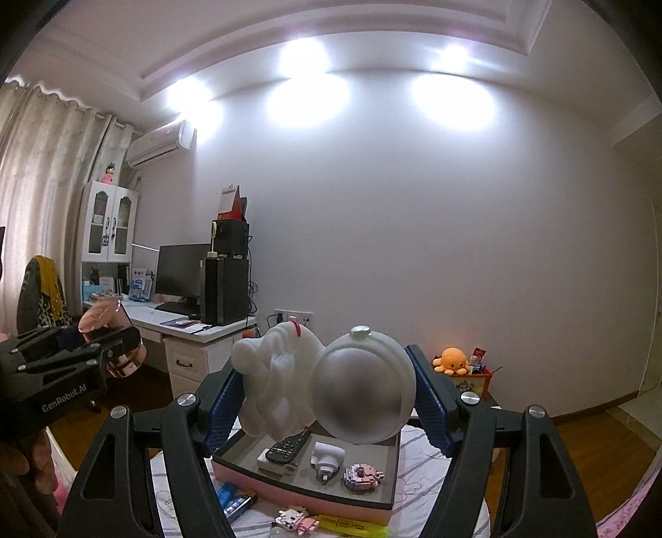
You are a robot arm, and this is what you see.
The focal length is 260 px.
How far off is the surface at <387, 157> from whoever took this picture (m)?

1.36 m.

How far back from the lens is the surface at <473, 102> (m)?

1.20 m.

Please report the distance between the lens and the surface at <178, 356>. Report lengths in m.

1.09 m.

The surface at <192, 126> vs the surface at <392, 308>: is the first one farther from the camera?

Yes.

how far apart the surface at <303, 113> and the surface at <178, 356>
Report lengths in m.

1.69 m.

